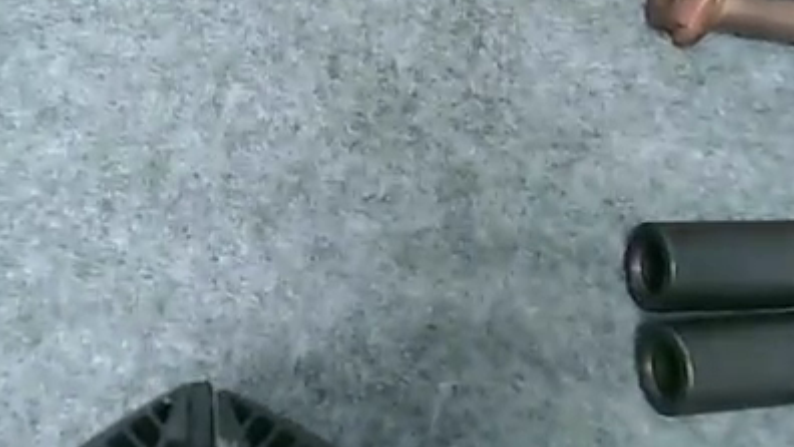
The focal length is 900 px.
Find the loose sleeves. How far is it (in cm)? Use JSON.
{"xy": [730, 267], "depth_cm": 17.3}
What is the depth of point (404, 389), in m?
0.174
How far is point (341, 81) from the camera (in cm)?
20.0
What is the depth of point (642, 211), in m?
0.194
